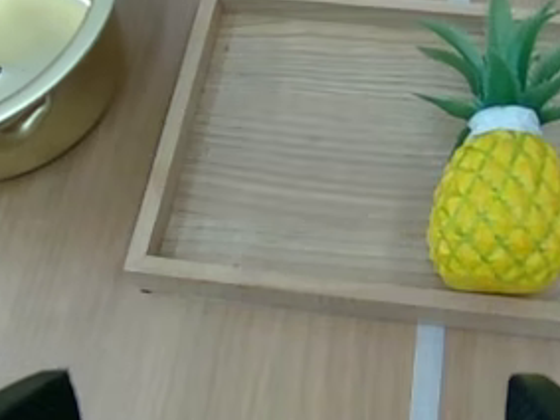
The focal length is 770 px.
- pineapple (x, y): column 499, row 209
